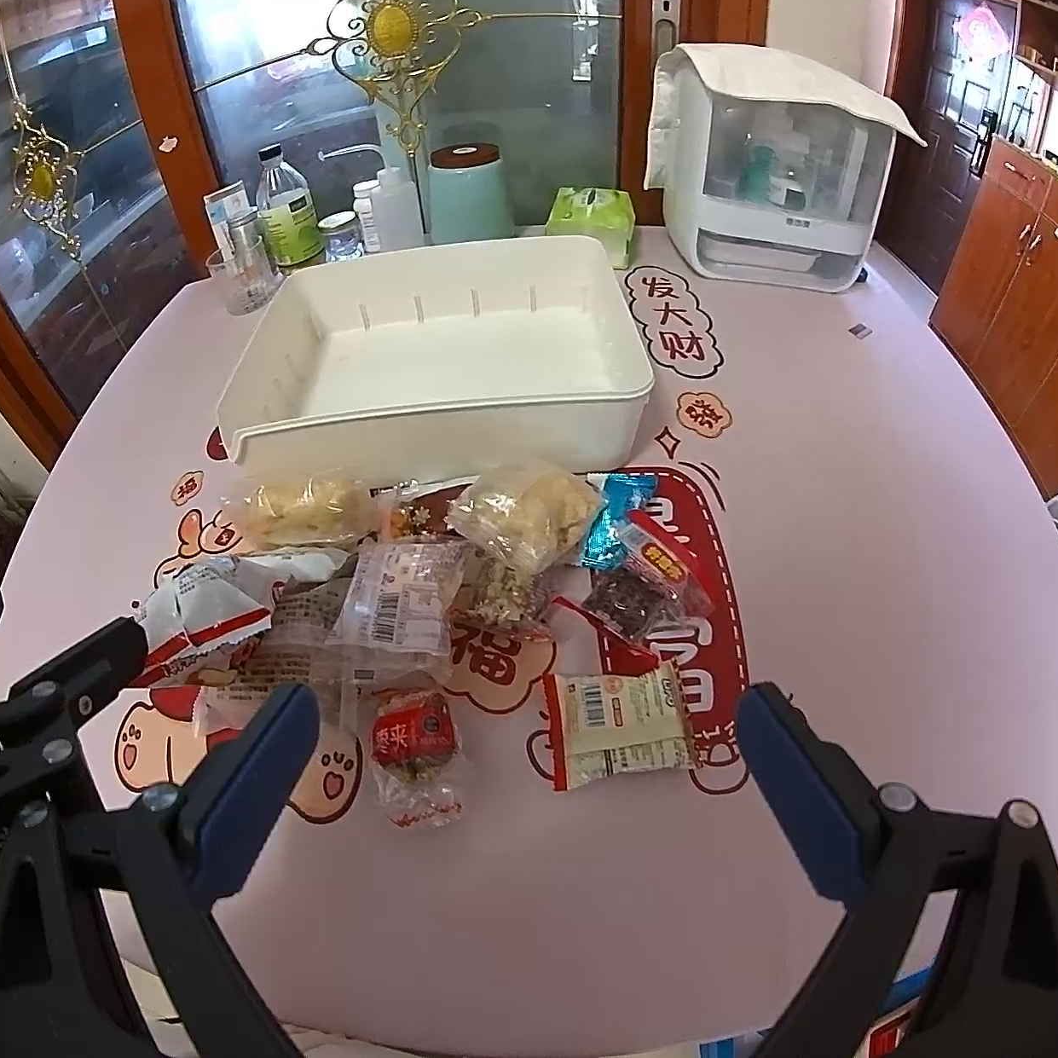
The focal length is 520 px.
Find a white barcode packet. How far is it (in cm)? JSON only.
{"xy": [402, 590], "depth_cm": 27.6}
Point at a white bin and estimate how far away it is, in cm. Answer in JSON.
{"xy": [436, 363], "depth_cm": 47.4}
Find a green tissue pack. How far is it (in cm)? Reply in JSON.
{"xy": [601, 213], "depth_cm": 52.7}
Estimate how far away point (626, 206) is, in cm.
55.8
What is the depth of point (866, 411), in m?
0.429
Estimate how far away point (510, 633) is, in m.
0.302
